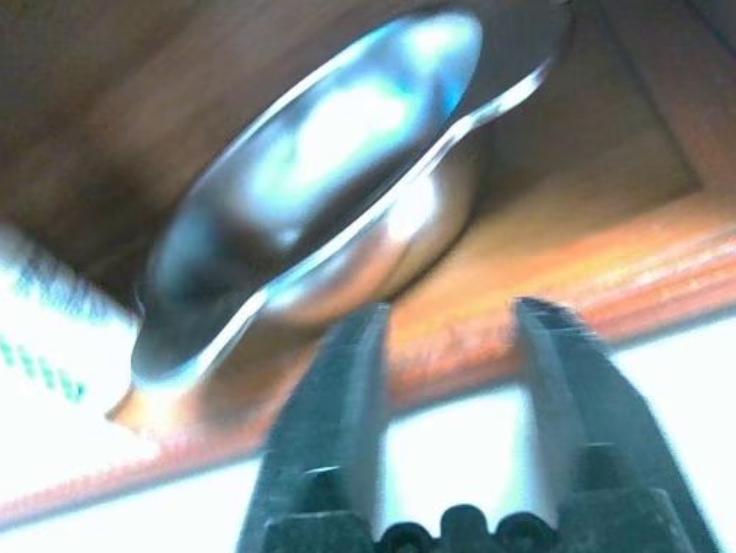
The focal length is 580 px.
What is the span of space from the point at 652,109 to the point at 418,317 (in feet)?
0.263

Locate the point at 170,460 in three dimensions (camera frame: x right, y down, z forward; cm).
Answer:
(-6.1, 5.7, 17.7)

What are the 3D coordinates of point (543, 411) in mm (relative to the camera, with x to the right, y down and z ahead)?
(26, 20, 84)

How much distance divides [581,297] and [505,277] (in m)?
0.021

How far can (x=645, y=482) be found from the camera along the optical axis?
67 mm

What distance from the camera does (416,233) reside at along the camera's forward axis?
13.4cm

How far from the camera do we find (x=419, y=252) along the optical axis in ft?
0.457

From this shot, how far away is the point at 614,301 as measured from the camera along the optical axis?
0.387 ft

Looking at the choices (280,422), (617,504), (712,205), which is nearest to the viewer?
(617,504)

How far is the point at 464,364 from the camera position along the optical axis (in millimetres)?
130

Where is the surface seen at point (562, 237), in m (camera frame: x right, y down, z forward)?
(0.046, -0.009, 0.136)

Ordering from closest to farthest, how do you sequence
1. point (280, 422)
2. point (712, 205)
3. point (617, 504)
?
point (617, 504)
point (280, 422)
point (712, 205)

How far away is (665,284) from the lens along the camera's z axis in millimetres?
114

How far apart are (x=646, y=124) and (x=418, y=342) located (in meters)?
0.080

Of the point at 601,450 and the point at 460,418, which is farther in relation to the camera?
the point at 460,418

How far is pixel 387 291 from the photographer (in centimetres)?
14.3

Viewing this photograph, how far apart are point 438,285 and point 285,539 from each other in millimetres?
90

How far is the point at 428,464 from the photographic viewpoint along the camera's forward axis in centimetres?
12.5

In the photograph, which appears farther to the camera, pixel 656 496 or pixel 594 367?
pixel 594 367

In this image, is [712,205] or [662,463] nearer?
[662,463]

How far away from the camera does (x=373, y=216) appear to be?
0.410 feet

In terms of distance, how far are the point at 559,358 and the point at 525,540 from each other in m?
0.032

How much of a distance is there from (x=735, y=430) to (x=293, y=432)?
0.244ft
